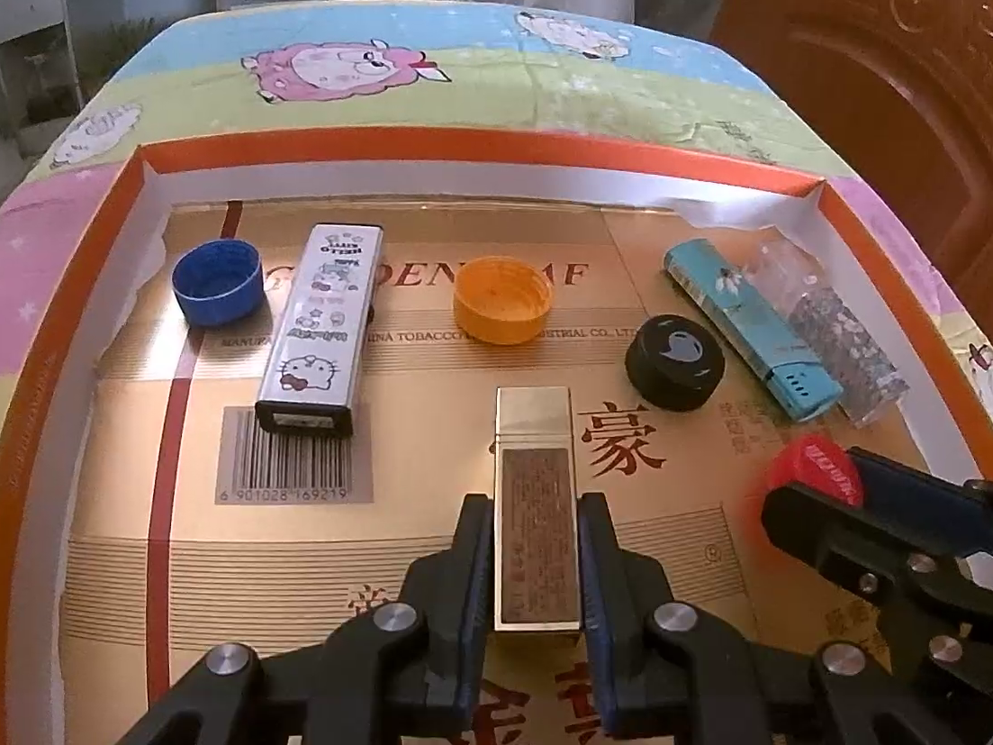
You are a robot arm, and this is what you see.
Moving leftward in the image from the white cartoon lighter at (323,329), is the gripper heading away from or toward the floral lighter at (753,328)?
Away from.
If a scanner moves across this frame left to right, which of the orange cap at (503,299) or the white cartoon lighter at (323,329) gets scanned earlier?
The white cartoon lighter.
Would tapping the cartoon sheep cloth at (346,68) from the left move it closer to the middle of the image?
Yes.
